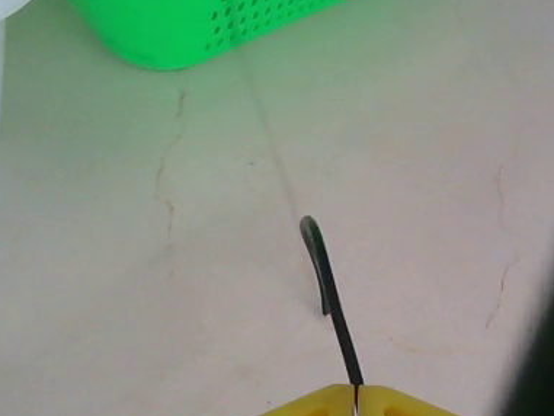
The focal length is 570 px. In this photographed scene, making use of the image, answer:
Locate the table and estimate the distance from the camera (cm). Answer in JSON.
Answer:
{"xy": [492, 73], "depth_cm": 32.5}

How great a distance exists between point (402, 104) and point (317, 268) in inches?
4.35

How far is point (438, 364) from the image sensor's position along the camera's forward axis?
23.5 cm

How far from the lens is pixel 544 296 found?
256 mm

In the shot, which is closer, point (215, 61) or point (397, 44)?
point (215, 61)

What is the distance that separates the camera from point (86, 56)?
0.294m

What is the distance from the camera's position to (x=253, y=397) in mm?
221

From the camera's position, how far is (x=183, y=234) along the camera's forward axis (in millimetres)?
252

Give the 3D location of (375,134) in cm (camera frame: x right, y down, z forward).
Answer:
(5.1, -3.8, 29.2)

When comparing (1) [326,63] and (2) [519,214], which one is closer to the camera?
(2) [519,214]

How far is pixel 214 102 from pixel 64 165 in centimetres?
7.5

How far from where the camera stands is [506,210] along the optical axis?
0.910 ft

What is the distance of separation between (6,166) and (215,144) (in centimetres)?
8.9

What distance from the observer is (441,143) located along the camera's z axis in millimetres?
294

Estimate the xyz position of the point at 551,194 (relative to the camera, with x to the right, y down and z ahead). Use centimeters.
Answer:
(14.5, -0.7, 28.6)

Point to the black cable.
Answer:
(329, 293)

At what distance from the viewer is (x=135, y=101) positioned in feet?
0.932

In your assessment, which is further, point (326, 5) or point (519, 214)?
point (326, 5)

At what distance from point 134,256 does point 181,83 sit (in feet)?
0.314
